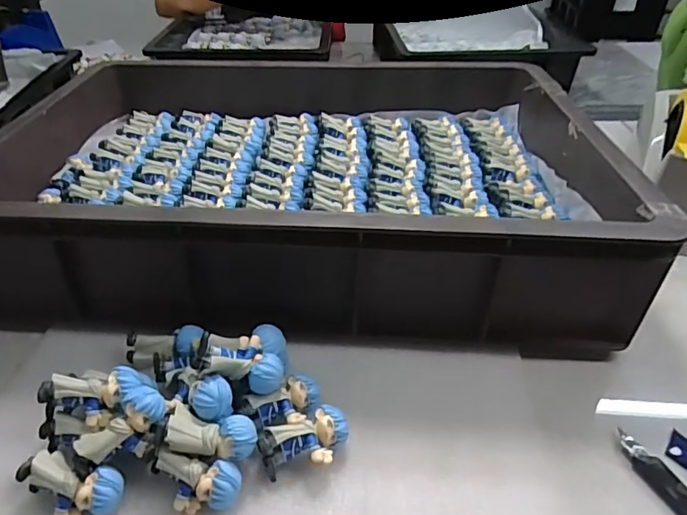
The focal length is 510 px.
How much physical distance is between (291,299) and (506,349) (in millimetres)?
188

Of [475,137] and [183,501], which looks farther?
[475,137]

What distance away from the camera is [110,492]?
0.302 meters

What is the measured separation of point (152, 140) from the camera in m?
0.626

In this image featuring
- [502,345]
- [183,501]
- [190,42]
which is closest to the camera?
[183,501]

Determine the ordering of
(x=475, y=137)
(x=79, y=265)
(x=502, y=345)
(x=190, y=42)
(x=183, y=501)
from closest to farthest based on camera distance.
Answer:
(x=183, y=501)
(x=79, y=265)
(x=502, y=345)
(x=475, y=137)
(x=190, y=42)

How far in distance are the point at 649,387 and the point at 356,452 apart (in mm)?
245

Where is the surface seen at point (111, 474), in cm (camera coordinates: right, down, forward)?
(-14.6, 13.7, 30.9)

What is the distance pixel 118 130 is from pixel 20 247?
30.1 centimetres

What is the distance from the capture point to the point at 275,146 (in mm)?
610

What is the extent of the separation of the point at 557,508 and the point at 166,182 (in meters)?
0.451

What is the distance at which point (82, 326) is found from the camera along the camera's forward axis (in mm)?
431

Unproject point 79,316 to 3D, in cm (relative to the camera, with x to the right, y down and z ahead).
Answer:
(-23.0, 5.2, 42.6)

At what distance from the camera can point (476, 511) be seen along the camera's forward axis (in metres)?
0.324

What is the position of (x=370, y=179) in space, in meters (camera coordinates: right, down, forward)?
(0.028, -0.083, 0.548)

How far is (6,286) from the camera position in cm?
41.2

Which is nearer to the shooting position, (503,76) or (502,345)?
(502,345)

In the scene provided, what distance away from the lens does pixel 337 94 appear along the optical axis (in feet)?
2.244

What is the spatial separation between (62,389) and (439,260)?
314 mm

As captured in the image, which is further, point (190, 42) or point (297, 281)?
point (190, 42)

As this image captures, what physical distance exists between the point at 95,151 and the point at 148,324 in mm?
276

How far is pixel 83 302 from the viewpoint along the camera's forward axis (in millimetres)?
421

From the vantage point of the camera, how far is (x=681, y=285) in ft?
1.742
